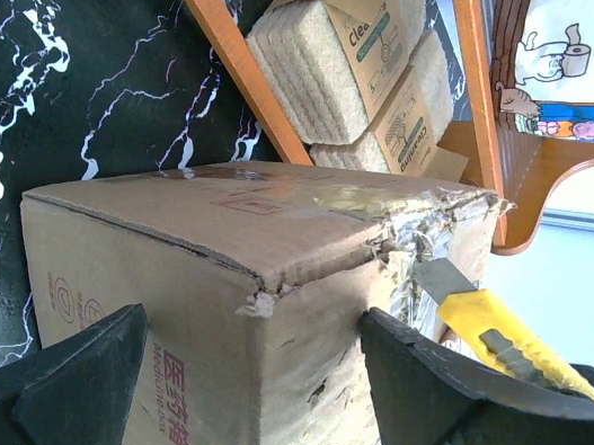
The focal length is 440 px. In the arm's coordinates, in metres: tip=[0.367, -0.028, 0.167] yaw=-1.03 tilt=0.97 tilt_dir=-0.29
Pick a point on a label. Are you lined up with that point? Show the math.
Label: at (404, 131)
Spot straight below the gripper: (250, 313)
Gap right in the picture ≈ 0.273 m
Gap up in the picture ≈ 0.061 m
Picture right, in the arm's axes = (cos(yaw), sin(yaw)) = (cos(-1.03), sin(-1.03)) = (0.515, -0.857)
Picture up, in the arm's axes = (-sin(yaw), cos(yaw)) = (0.857, 0.515)
Move = gap right · picture right + gap up · picture up = 0.273 · (0.515, -0.857) + 0.061 · (0.857, 0.515) = (0.193, -0.203) m
New position = tip + move = (0.367, -0.028) + (0.193, -0.203) = (0.560, -0.231) m
Length of the move = √(0.193² + (-0.203)²) = 0.280 m
Lined up (within 0.02 m)? 0.280 ≥ 0.02, so no
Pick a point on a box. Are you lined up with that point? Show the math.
Box: at (256, 263)
Spot straight below the gripper: (250, 313)
Gap right in the picture ≈ -0.020 m
Gap up in the picture ≈ 0.026 m
Picture right, in the arm's axes = (cos(yaw), sin(yaw)) = (cos(-1.03), sin(-1.03)) = (0.515, -0.857)
Picture up, in the arm's axes = (-sin(yaw), cos(yaw)) = (0.857, 0.515)
Move = gap right · picture right + gap up · picture up = -0.020 · (0.515, -0.857) + 0.026 · (0.857, 0.515) = (0.012, 0.031) m
New position = tip + move = (0.367, -0.028) + (0.012, 0.031) = (0.379, 0.003) m
Length of the move = √(0.012² + 0.031²) = 0.033 m
Lined up (within 0.02 m)? 0.033 ≥ 0.02, so no
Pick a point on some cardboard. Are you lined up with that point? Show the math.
Cardboard: at (363, 10)
Spot straight below the gripper: (250, 313)
Gap right in the picture ≈ 0.181 m
Gap up in the picture ≈ 0.138 m
Picture right, in the arm's axes = (cos(yaw), sin(yaw)) = (cos(-1.03), sin(-1.03)) = (0.515, -0.857)
Picture up, in the arm's axes = (-sin(yaw), cos(yaw)) = (0.857, 0.515)
Move = gap right · picture right + gap up · picture up = 0.181 · (0.515, -0.857) + 0.138 · (0.857, 0.515) = (0.211, -0.084) m
New position = tip + move = (0.367, -0.028) + (0.211, -0.084) = (0.578, -0.112) m
Length of the move = √(0.211² + (-0.084)²) = 0.227 m
Lined up (within 0.02 m)? 0.227 ≥ 0.02, so no
